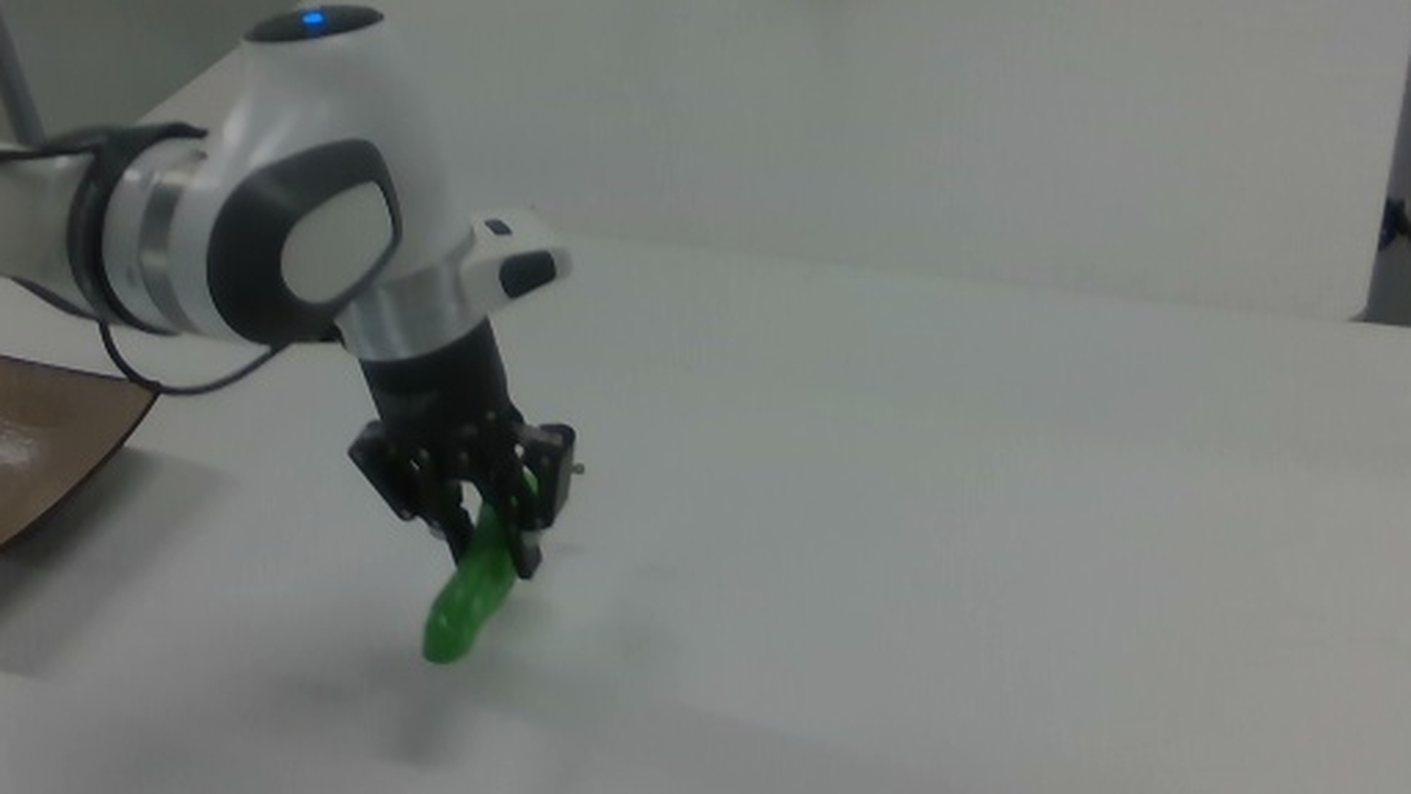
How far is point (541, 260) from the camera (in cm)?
88.8
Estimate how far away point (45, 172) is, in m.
0.797
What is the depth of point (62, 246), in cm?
79.9
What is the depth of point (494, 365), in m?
0.913
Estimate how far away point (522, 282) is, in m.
0.888
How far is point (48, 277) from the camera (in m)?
0.806
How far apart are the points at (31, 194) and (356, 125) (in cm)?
15.6
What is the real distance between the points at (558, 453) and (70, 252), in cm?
28.0
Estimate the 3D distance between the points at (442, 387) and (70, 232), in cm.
20.6
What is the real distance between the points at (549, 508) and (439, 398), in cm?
9.8
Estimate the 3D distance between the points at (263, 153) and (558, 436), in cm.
25.1
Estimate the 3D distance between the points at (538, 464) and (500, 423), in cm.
3.1
